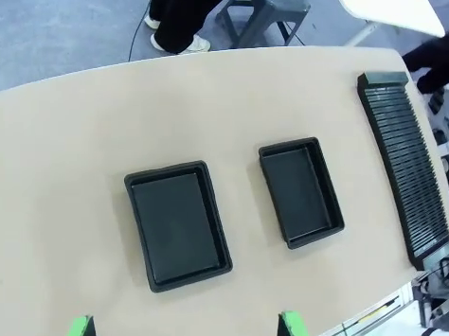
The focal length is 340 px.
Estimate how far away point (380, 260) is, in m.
0.668
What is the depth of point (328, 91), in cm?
68.2
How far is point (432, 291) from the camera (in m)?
1.663
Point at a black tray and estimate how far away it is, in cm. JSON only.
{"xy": [185, 250], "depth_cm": 56.4}
